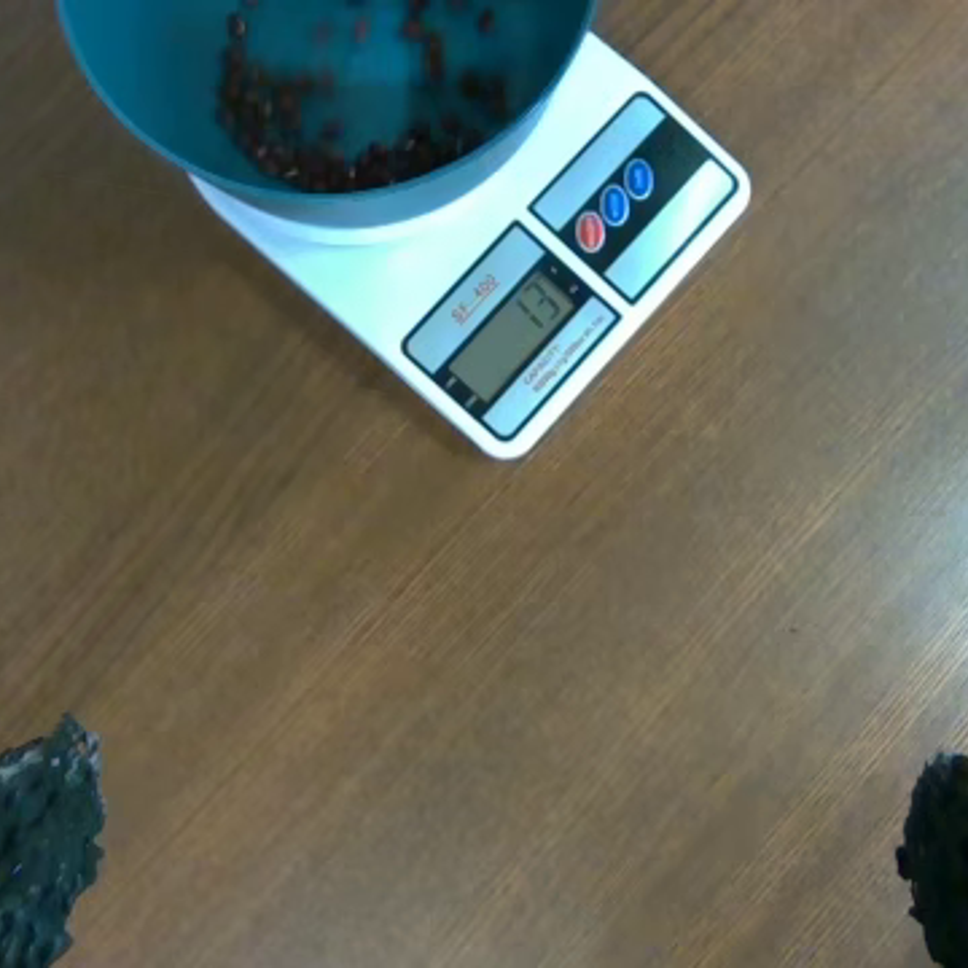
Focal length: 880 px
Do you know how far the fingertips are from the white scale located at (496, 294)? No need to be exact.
10 inches.
